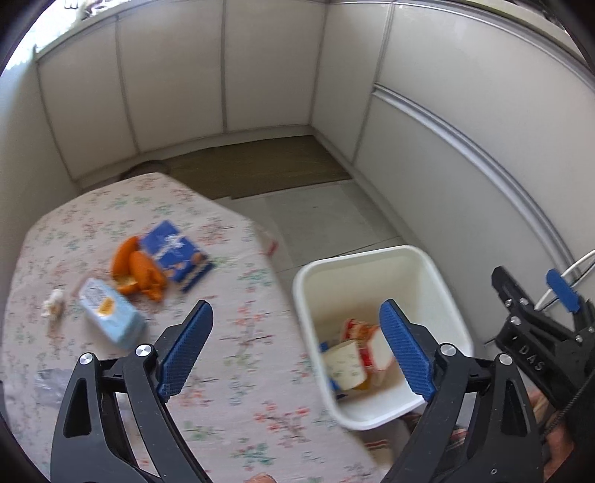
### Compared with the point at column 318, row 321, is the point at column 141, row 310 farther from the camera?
No.

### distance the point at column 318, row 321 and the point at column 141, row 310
Around 30.5 cm.

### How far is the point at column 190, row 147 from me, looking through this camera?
Around 88.4 cm.

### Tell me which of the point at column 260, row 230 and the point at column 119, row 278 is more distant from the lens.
The point at column 260, row 230.

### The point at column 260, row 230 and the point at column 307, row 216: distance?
Around 35.8 cm.

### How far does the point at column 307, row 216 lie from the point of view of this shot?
Around 73.3 cm.

